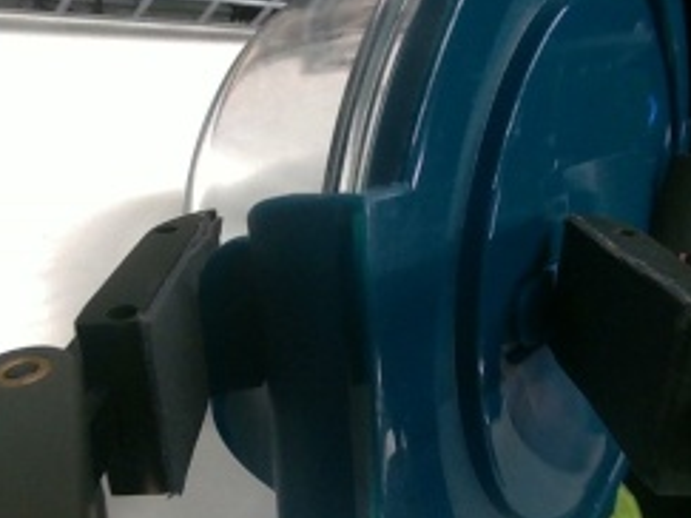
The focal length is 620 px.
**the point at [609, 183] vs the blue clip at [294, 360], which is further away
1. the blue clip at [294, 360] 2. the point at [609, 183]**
2

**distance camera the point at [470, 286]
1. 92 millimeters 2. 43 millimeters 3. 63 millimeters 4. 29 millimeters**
1

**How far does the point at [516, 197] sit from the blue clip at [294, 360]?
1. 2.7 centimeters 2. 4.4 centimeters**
2

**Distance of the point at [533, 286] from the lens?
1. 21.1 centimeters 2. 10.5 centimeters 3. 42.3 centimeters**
2

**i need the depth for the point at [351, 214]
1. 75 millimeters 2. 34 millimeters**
1

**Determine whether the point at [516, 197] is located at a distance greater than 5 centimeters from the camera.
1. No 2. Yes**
2

